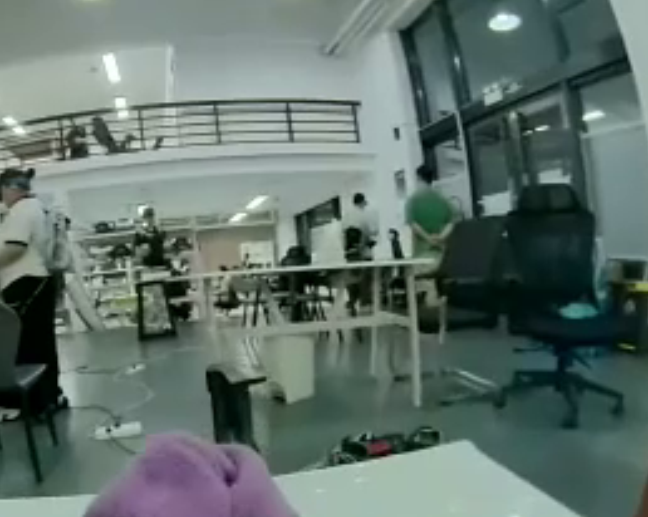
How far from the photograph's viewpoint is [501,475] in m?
0.443

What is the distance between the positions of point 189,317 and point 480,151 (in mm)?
4125

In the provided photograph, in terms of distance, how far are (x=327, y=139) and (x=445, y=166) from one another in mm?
1902

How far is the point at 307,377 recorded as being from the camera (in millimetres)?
1965

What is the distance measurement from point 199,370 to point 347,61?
5864 mm

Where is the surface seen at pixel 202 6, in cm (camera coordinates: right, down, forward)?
(-149.5, -379.7, 508.1)

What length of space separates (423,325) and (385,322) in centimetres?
20.4

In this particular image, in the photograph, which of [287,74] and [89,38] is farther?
[287,74]

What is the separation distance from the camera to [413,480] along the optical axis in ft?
1.413

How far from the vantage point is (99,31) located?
4743mm

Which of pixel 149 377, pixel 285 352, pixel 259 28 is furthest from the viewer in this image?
pixel 259 28

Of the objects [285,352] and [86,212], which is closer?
[285,352]

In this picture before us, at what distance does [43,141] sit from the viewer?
4748 millimetres

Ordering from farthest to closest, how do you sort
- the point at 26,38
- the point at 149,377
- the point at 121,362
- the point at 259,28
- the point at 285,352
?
the point at 259,28 → the point at 26,38 → the point at 121,362 → the point at 149,377 → the point at 285,352

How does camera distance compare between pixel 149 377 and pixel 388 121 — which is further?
pixel 388 121

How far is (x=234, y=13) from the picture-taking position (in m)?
5.364

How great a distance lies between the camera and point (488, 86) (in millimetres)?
4511

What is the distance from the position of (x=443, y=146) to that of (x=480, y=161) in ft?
2.231

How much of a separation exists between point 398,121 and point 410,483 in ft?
18.832

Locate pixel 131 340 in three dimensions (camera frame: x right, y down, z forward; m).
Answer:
(-2.083, 0.863, 3.709)

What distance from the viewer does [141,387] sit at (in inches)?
82.86

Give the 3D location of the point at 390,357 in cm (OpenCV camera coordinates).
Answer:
(47.3, 65.8, 261.8)

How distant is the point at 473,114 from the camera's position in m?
4.741
